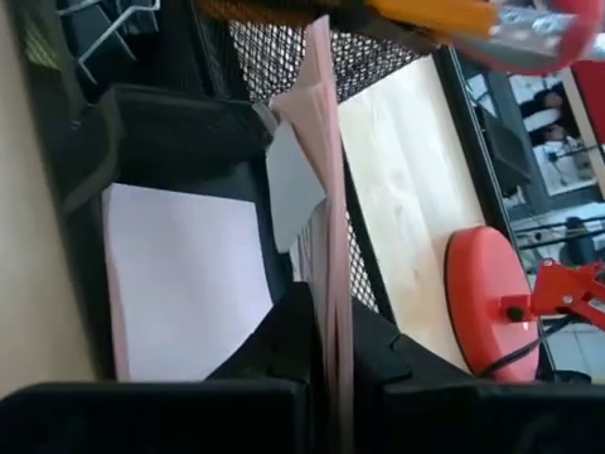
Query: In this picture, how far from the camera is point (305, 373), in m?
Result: about 0.061 m
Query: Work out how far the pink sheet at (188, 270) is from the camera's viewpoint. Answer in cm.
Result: about 16.4 cm
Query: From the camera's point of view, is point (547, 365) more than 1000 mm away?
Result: no
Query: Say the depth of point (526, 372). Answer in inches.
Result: about 14.1 in
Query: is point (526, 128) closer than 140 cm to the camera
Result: no
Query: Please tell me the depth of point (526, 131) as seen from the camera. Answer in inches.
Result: about 87.4 in
